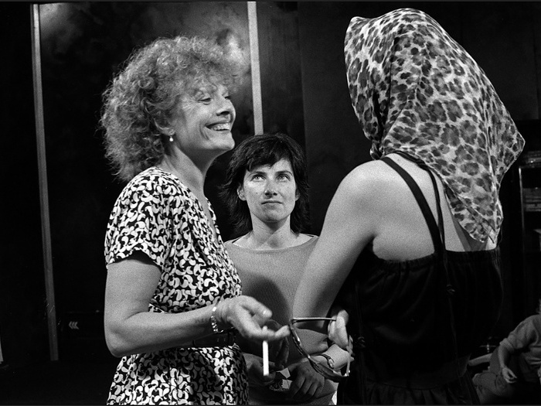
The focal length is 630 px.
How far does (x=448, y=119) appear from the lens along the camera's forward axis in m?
1.21

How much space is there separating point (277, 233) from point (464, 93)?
1012mm

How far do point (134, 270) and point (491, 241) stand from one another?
719mm

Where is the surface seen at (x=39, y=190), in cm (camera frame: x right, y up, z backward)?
(-183, 10, -496)

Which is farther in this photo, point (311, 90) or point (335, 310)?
point (311, 90)

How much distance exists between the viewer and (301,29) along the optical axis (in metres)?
4.43

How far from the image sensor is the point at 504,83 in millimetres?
4430

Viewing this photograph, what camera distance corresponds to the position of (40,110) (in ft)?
16.2

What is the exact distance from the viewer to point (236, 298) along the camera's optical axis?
115cm

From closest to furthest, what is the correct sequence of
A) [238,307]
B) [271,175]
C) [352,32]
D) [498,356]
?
[238,307] < [352,32] < [271,175] < [498,356]

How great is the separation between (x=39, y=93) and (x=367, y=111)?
165 inches

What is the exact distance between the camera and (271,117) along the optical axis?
453 centimetres

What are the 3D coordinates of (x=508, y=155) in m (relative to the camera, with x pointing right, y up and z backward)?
(0.53, 0.10, -1.39)

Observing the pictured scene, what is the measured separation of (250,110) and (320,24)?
0.78 metres

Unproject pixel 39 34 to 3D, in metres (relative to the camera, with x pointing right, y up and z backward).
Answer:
(-1.80, 1.31, -4.86)

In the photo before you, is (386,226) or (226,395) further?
(226,395)

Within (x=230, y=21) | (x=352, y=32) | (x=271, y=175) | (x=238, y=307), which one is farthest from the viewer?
(x=230, y=21)

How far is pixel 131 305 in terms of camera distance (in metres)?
1.21

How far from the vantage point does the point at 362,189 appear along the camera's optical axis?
1.15 meters

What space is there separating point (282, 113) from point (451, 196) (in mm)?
3403

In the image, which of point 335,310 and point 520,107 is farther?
point 520,107

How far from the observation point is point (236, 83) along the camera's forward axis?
1668 millimetres

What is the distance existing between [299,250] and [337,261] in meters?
0.91
